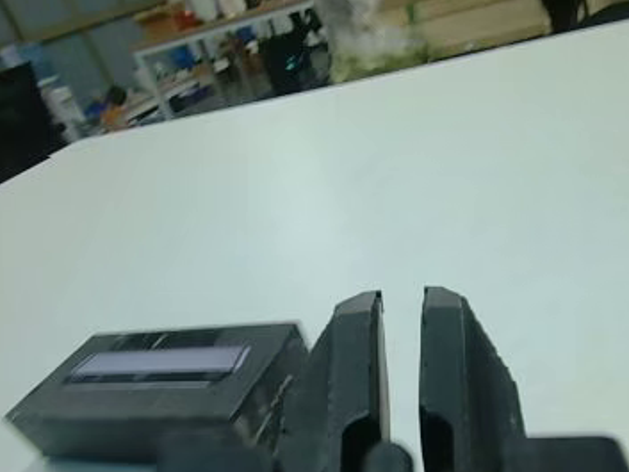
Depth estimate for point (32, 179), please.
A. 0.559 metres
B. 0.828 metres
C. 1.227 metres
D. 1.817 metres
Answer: B
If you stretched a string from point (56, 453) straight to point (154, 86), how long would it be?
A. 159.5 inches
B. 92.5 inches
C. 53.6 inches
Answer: A
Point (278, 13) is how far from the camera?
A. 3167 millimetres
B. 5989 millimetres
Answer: A
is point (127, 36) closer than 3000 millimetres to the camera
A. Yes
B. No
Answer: B
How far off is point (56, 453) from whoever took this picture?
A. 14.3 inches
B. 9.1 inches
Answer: B
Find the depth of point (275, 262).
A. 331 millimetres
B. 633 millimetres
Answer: A
